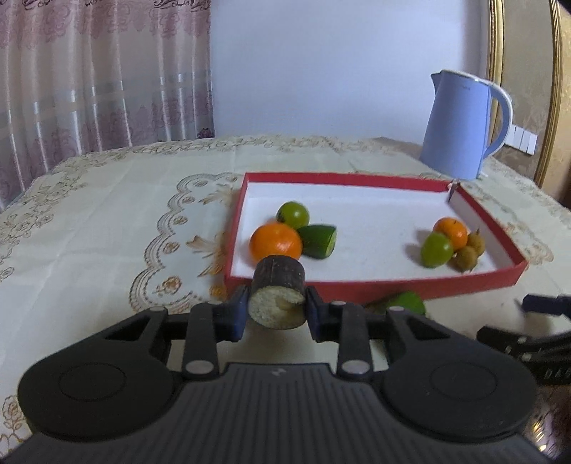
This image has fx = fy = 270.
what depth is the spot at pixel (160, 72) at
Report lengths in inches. Its depth is about 34.4 inches.
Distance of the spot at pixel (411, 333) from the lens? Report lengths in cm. The spot at pixel (411, 333) sits about 7.3 centimeters away.
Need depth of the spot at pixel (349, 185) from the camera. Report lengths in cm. The depth is 33.4 centimeters.
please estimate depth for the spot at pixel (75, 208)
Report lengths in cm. 30.7 centimeters from the camera.
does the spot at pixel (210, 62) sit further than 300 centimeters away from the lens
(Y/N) N
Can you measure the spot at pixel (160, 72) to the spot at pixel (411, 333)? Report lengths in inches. Close to 45.6 inches.
